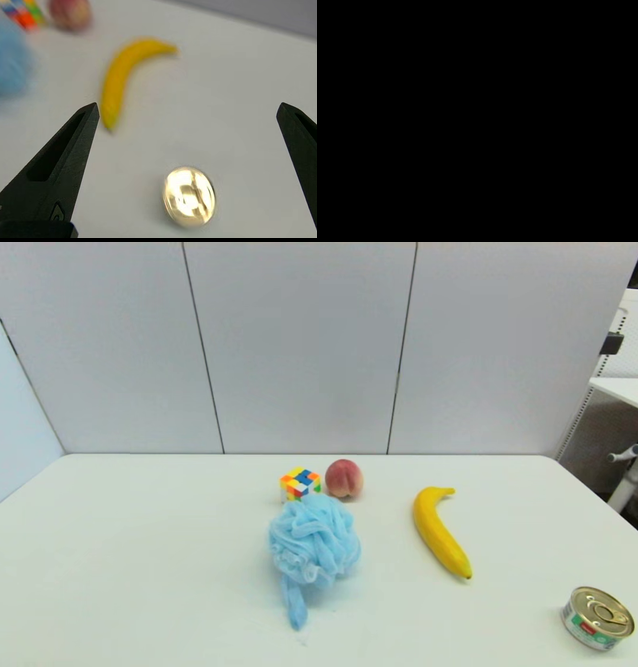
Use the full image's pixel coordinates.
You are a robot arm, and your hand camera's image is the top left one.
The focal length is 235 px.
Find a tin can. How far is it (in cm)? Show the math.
Location: (188, 197)
Opposite edges: (187, 167), (190, 226)
Size in pixels = sqrt((190 - 187)**2 + (226 - 167)**2) = 59 px
Real size ~ 7.1 cm
Depth = focal length * real size / size in pixels = 235 * 7.1 / 59 = 28.3 cm
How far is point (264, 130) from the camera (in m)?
0.393
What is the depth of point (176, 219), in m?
0.277
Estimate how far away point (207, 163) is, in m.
0.351
